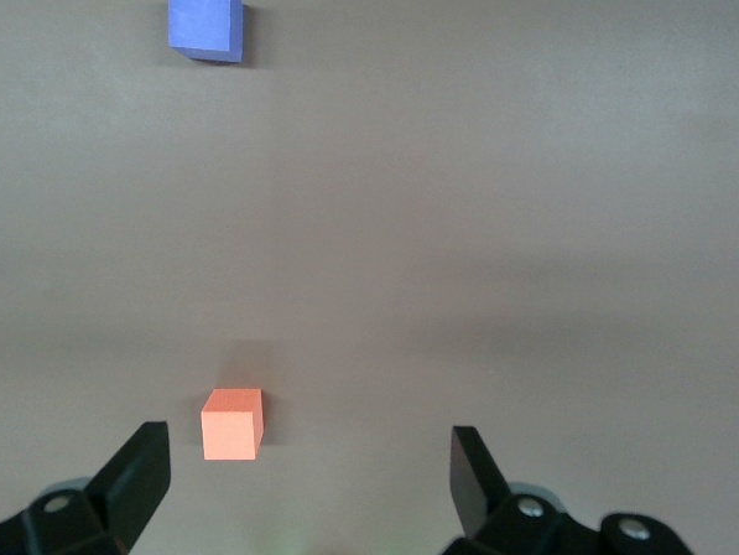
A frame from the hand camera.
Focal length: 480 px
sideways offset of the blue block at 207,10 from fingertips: Left 120mm.
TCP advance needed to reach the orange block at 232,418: 376mm.
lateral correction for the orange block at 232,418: Left 118mm.
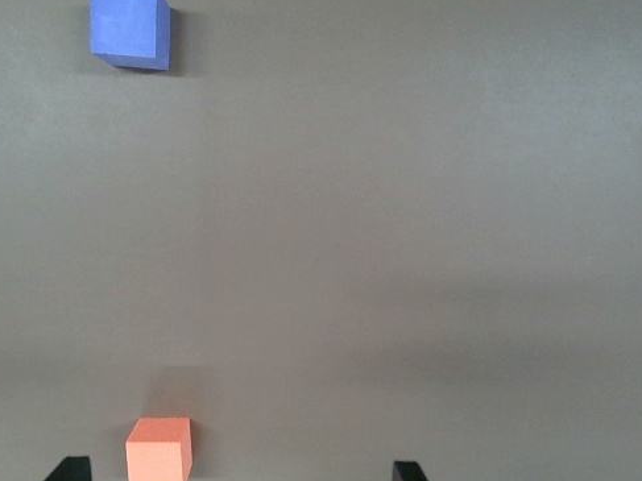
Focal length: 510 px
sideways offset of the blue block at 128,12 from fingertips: Left 123mm.
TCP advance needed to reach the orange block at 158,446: 377mm.
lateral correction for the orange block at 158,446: Left 118mm.
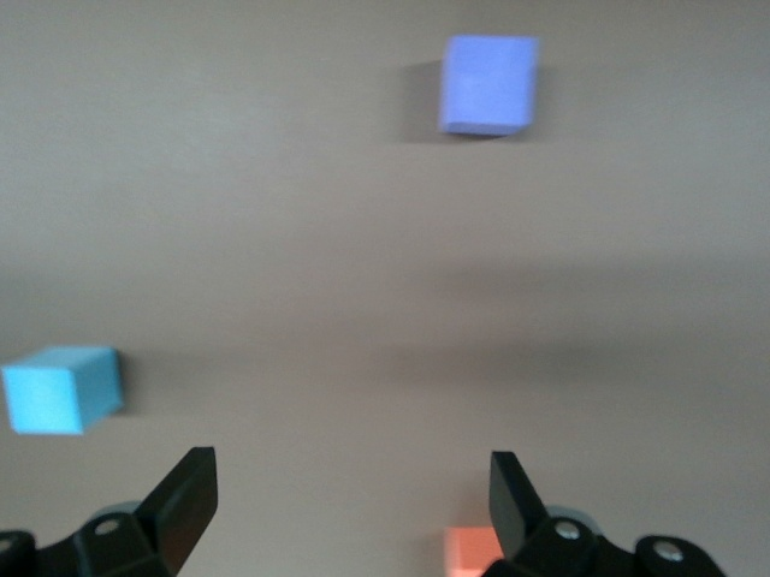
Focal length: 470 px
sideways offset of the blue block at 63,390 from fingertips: Left 266mm.
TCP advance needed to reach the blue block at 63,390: 230mm.
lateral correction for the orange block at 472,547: Right 97mm.
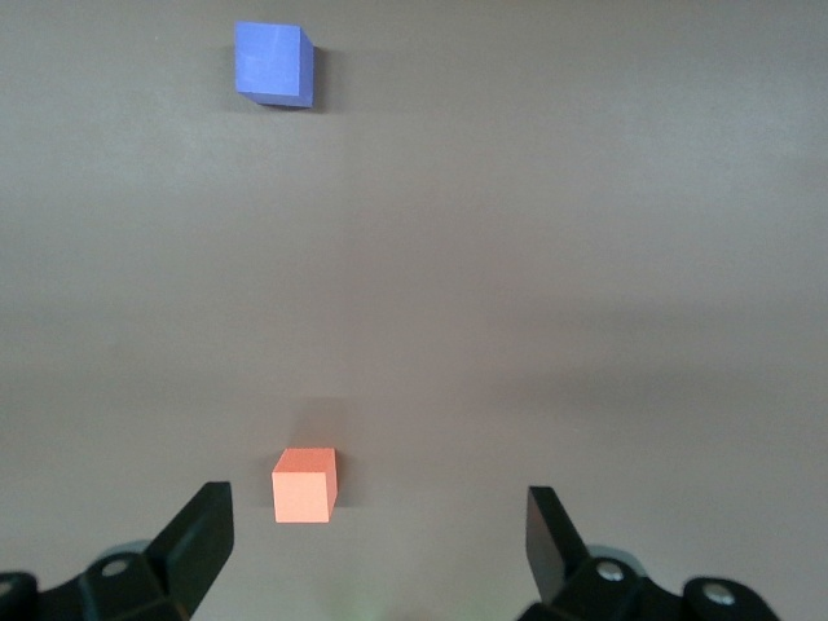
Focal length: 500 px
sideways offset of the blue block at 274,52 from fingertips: Left 117mm.
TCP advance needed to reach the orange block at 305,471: 379mm.
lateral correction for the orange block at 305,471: Left 110mm.
